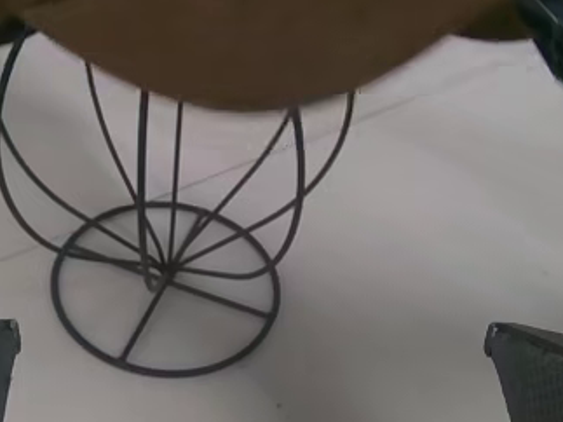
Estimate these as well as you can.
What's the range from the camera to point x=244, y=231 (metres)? It's about 0.399 metres away.
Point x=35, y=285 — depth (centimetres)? About 34.4 centimetres.
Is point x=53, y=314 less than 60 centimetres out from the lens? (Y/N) Y
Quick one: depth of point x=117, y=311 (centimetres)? The depth is 34.2 centimetres.
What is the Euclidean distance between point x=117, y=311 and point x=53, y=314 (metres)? Straight line: 0.032 metres.
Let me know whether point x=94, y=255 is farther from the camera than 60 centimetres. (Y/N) N
